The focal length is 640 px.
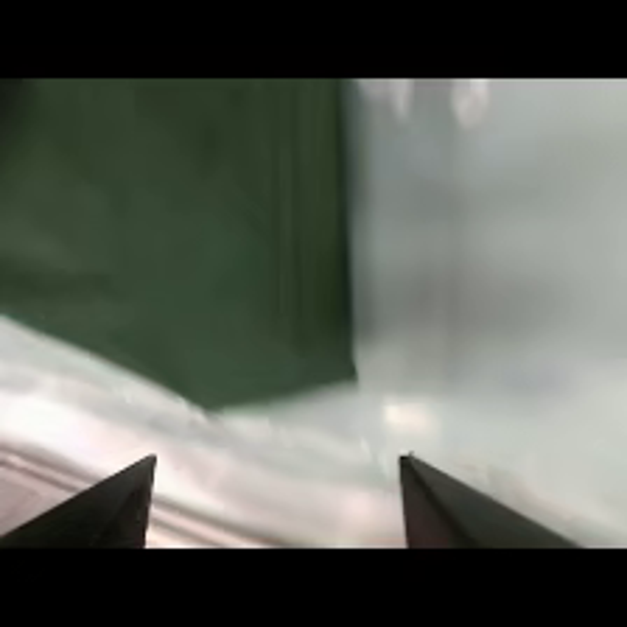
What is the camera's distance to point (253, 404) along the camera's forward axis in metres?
0.232

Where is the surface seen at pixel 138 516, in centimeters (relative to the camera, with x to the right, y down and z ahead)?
(-3.7, 4.6, 17.6)

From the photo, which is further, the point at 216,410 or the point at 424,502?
the point at 216,410

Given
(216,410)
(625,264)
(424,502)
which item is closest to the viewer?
(625,264)

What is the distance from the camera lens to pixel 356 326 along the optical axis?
0.175 metres

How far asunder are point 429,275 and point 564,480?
73 mm

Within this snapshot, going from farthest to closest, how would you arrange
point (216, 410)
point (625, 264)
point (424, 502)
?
point (216, 410), point (424, 502), point (625, 264)

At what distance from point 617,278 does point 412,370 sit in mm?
61

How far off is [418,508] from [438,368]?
1.56 inches

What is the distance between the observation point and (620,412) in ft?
0.494

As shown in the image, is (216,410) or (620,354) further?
(216,410)

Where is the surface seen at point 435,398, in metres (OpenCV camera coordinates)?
(0.046, 0.014, 0.180)

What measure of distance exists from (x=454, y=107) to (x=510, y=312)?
4.9cm

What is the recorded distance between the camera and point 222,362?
22.3cm

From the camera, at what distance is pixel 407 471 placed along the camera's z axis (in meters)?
0.186

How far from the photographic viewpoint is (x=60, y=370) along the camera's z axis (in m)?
0.296

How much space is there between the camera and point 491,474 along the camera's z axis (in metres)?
0.191

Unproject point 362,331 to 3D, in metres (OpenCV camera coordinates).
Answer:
(0.025, -0.005, 0.176)

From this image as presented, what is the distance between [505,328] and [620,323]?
24 millimetres

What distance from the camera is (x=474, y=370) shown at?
0.165 metres

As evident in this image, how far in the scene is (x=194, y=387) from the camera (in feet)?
0.803

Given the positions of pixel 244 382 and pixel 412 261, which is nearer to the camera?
pixel 412 261
